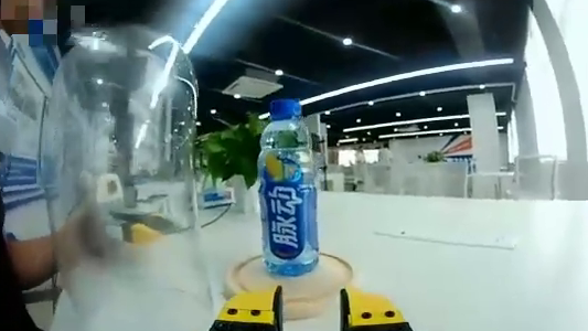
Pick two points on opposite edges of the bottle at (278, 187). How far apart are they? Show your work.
Actual size: about 6.2 cm
Opposite edges: (259, 188), (314, 186)
Size in pixels = sqrt((314 - 259)^2 + (188 - 186)^2) = 55 px
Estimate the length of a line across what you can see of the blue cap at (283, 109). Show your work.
Actual size: about 3.5 cm
Opposite edges: (270, 109), (300, 109)
Size in pixels = 300 - 270 = 30 px
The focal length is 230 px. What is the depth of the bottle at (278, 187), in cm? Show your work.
Depth = focal length * actual size / size in pixels = 230 * 6.2 / 55 = 25.9 cm
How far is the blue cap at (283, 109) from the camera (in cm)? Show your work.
Depth = focal length * actual size / size in pixels = 230 * 3.5 / 30 = 26.8 cm
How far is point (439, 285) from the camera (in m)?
0.231
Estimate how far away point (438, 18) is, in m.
2.245
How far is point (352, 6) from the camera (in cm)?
228.2
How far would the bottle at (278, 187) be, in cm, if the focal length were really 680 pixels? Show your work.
Depth = focal length * actual size / size in pixels = 680 * 6.2 / 55 = 76.7 cm
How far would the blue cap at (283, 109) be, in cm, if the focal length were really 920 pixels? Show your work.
Depth = focal length * actual size / size in pixels = 920 * 3.5 / 30 = 107.3 cm
